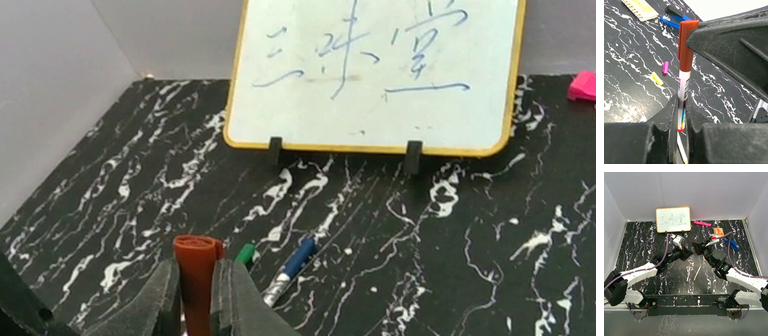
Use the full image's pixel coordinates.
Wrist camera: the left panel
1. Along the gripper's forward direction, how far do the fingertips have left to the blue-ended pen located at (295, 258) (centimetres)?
approximately 18.7 centimetres
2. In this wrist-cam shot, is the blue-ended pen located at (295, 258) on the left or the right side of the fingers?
right
